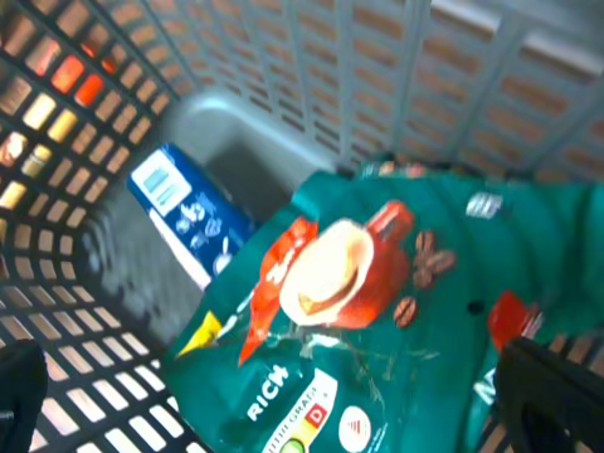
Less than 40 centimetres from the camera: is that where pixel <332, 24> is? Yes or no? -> Yes
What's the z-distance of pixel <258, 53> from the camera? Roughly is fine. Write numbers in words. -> Twenty-eight centimetres
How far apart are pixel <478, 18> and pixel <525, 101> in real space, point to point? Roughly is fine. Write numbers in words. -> Four centimetres
